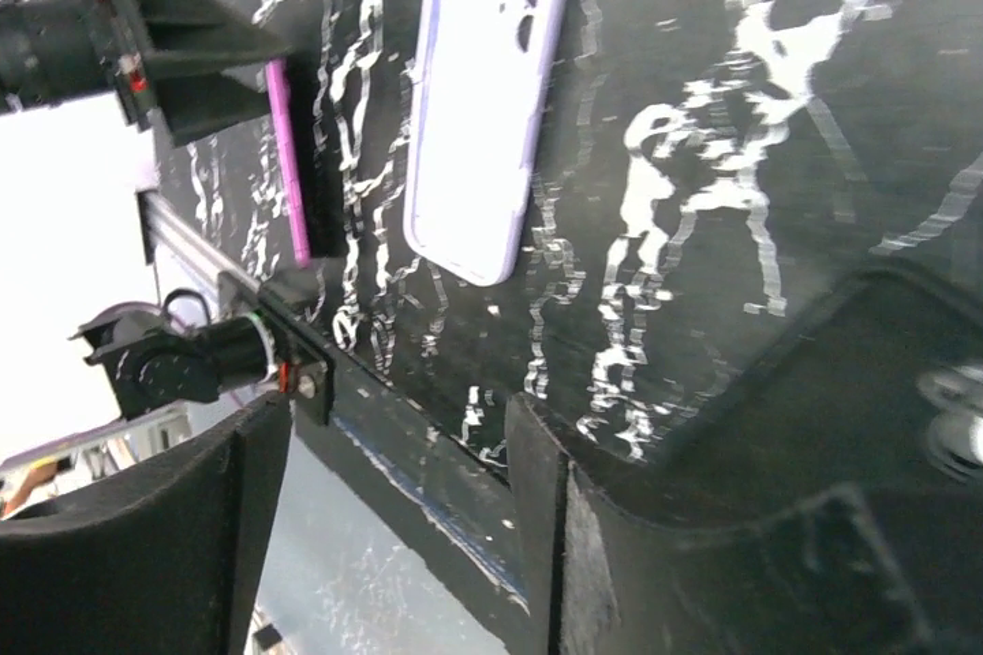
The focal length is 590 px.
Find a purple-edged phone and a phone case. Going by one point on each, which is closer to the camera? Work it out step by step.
Purple-edged phone: at (277, 82), depth: about 37.9 cm
Phone case: at (486, 41), depth: about 27.4 cm
Comparison: 27.4 < 37.9
Closer: phone case
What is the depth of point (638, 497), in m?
0.08
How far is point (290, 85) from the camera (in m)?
0.41
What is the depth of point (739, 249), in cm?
21.7
